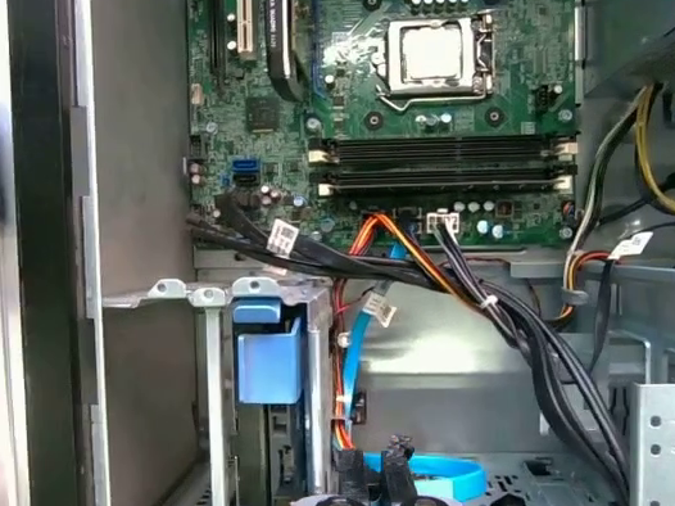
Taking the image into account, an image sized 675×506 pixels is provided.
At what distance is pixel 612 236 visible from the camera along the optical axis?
0.321m

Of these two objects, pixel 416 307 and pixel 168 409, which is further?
pixel 416 307

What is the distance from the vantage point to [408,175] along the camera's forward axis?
313 millimetres

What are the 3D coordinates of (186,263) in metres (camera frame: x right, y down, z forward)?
(-0.098, 0.007, 0.330)

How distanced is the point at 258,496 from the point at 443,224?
17.6 centimetres

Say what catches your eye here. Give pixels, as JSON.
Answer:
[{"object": "blue data cable", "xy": [426, 478]}]

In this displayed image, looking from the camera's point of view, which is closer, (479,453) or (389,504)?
(389,504)

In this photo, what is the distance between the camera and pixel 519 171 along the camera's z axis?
311 millimetres

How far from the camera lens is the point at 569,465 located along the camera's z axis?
1.064 ft

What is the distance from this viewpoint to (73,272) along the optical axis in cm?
18.0

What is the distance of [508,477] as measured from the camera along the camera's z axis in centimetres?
31.7

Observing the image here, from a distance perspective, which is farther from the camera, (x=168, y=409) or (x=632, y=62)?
(x=168, y=409)

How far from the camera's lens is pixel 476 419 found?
0.337 meters

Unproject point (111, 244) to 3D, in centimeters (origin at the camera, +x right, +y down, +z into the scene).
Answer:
(-10.6, -0.4, 23.8)

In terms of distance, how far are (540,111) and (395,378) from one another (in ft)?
0.637

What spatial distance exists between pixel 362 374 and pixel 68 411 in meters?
0.201

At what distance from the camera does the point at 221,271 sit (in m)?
0.347
